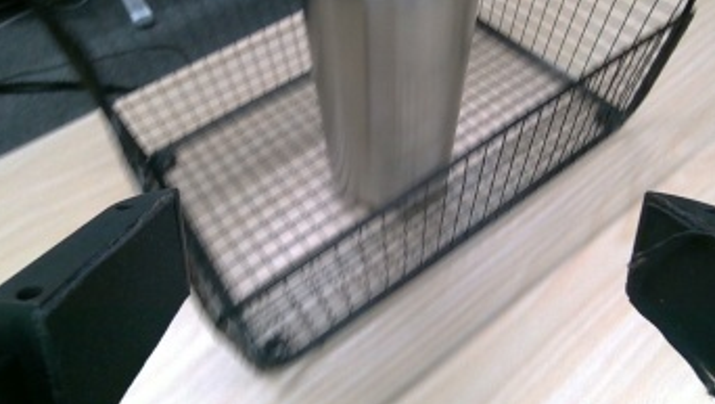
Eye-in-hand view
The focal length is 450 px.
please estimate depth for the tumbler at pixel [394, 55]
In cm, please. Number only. 20.1
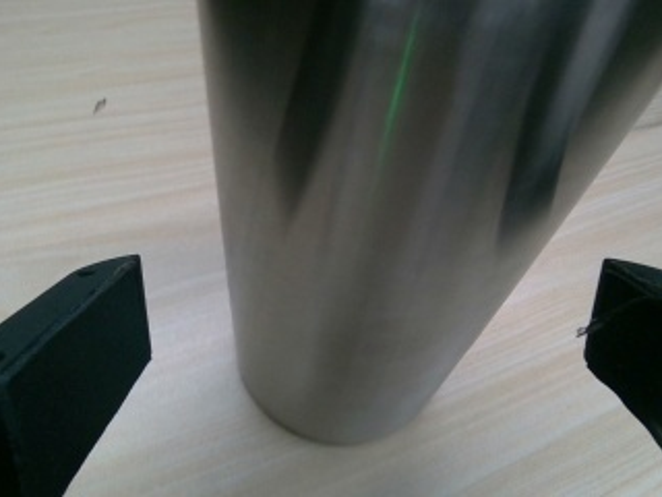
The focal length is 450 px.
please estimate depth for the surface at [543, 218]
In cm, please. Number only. 9.3
